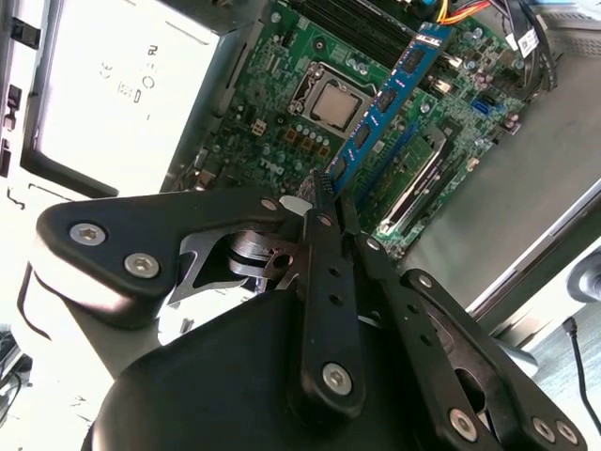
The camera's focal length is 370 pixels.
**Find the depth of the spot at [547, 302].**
480 mm

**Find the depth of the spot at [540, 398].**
89 mm

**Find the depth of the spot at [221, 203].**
106 mm

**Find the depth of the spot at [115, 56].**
198 mm

